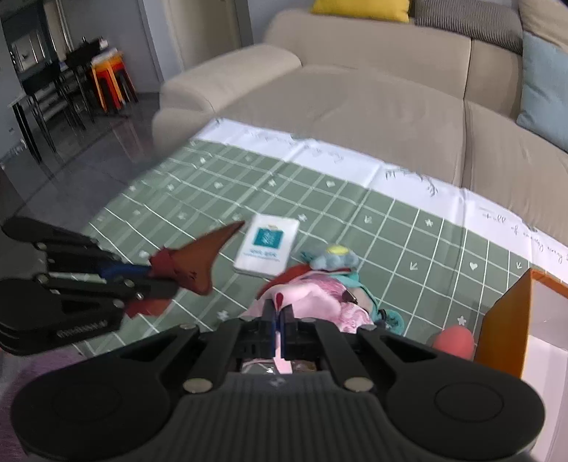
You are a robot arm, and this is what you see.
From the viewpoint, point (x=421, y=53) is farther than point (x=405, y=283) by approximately 18.7 inches.
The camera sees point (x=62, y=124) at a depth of 93.7 inches.
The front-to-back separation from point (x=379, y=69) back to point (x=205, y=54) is 50.8 inches.
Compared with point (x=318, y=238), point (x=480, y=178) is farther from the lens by 3.1 inches.
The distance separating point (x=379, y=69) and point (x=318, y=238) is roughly 36.3 inches.
